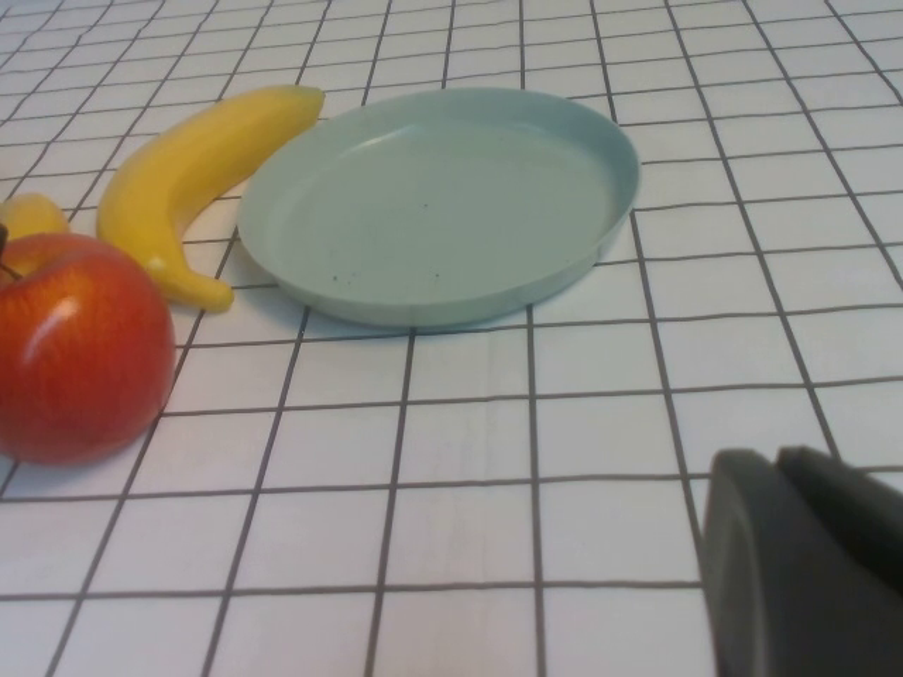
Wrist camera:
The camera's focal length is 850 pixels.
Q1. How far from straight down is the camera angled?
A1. 49 deg

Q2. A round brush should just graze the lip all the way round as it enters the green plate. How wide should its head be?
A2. 17.6 centimetres

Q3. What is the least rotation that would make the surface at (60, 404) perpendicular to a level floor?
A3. 13 deg

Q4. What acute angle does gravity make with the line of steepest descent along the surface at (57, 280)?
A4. 73 deg

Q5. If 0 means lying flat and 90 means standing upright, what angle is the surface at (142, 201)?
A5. 18 deg

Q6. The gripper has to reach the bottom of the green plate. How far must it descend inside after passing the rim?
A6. 1.5 centimetres

